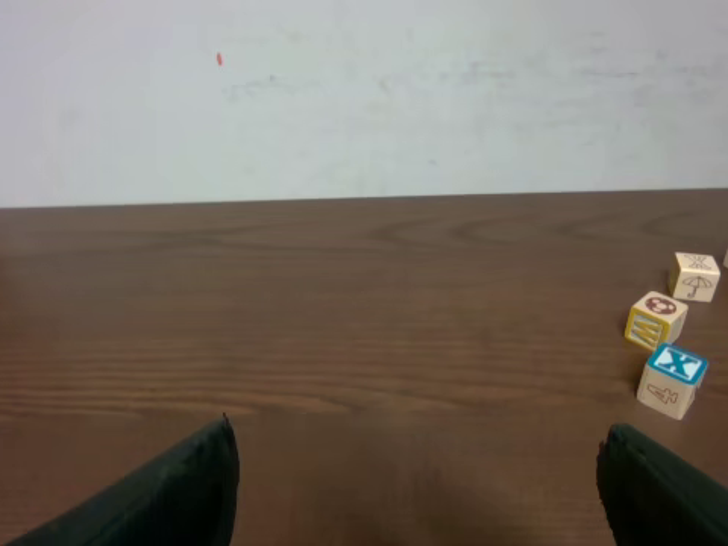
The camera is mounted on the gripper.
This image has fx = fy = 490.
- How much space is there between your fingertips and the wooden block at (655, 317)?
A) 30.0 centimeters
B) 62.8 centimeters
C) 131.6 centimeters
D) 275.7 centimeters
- A) 30.0 centimeters
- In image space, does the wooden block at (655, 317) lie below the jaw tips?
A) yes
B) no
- B) no
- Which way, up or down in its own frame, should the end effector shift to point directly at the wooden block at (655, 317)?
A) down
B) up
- A) down
